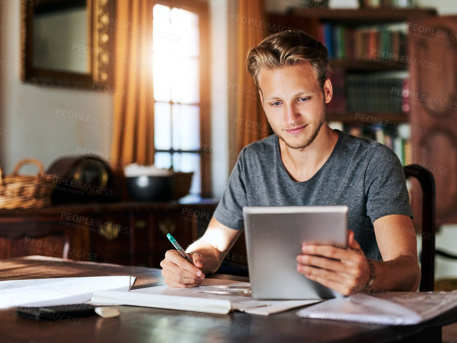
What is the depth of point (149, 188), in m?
3.109
